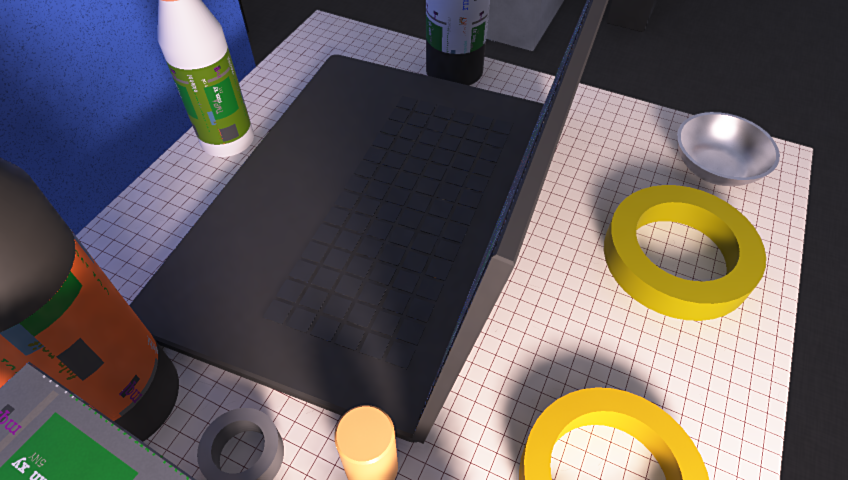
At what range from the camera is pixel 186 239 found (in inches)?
18.08

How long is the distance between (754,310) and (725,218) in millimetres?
74

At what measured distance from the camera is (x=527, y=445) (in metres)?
0.349

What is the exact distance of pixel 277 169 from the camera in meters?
0.506

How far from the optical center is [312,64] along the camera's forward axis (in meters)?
0.617

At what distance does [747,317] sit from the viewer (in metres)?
0.431

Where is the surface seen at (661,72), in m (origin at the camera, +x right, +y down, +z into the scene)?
(0.783, -0.552, 1.925)

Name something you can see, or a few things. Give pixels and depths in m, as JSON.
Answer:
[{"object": "cylinder", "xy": [367, 444], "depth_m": 0.313}]

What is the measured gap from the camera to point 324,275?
0.437 metres

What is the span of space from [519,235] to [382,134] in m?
0.354

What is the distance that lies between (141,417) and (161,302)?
93mm

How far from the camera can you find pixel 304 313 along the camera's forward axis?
0.417m

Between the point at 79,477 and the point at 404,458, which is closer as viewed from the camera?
the point at 79,477

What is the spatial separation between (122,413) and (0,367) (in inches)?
3.39

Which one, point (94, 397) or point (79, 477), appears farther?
point (94, 397)

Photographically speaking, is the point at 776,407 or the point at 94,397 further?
the point at 776,407

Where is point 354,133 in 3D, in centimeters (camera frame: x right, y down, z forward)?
(-6.4, -9.7, 53.4)

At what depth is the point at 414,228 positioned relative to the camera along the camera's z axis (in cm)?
46.5
